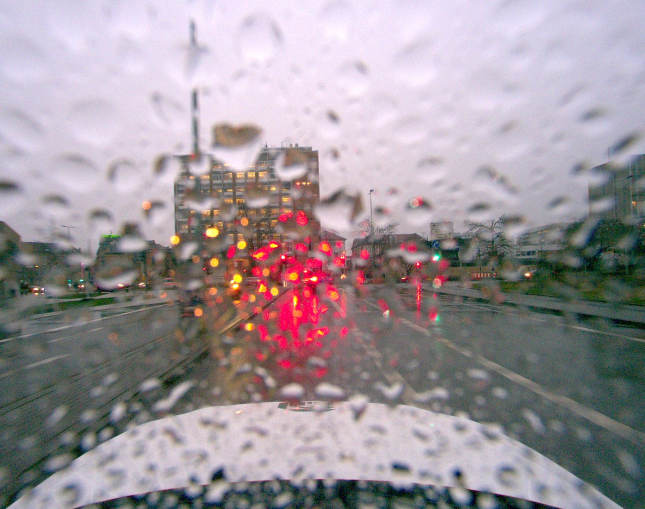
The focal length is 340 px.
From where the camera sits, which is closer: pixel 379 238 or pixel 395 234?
pixel 395 234

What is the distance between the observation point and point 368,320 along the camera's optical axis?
34.1 metres

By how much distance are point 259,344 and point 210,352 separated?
111cm

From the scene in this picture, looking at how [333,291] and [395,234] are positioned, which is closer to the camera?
[395,234]

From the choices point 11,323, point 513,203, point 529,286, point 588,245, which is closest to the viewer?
point 11,323

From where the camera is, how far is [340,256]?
3492 centimetres

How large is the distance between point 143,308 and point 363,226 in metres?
25.8

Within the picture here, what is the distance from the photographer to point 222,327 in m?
8.34

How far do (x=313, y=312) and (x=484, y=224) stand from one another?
56.6 feet

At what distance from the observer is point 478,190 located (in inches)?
1039

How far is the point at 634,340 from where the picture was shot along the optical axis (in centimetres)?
778

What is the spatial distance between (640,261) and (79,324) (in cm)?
9340

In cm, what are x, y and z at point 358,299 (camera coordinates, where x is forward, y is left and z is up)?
(3452, -352, -449)

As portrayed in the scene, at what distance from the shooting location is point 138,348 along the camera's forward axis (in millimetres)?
6125

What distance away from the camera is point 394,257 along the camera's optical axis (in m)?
28.2

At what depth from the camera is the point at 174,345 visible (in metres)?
6.41

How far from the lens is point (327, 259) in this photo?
35.0m

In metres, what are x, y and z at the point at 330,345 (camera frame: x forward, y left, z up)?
(33.93, -0.68, -9.06)

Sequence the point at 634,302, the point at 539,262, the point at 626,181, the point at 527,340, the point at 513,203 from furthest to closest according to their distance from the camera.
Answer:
the point at 539,262 > the point at 626,181 > the point at 513,203 > the point at 634,302 > the point at 527,340

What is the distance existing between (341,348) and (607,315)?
81.3 feet

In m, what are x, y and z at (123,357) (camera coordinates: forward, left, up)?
(5.61, 3.45, -1.75)

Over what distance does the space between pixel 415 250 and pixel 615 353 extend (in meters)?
21.6

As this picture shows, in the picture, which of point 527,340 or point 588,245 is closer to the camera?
point 527,340
